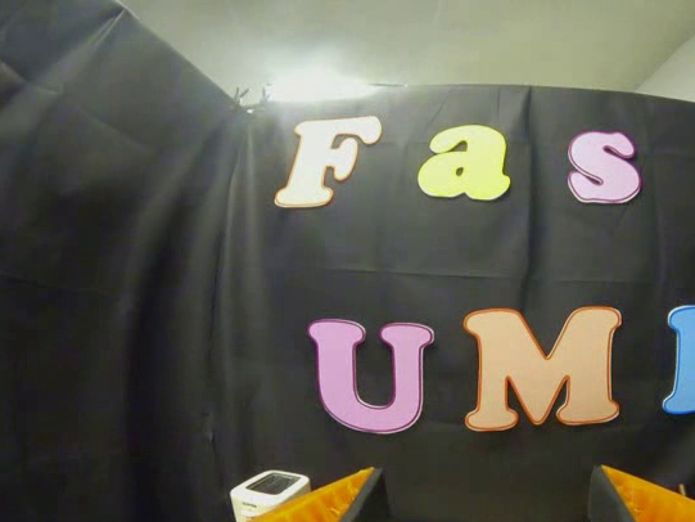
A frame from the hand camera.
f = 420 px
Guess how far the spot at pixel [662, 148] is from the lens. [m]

0.774 m

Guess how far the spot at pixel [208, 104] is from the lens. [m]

1.153 m

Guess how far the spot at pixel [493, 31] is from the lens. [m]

1.960 m

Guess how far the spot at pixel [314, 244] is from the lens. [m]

1.023 m

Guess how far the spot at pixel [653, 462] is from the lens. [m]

0.642 m

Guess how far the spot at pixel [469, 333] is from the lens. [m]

0.846 m

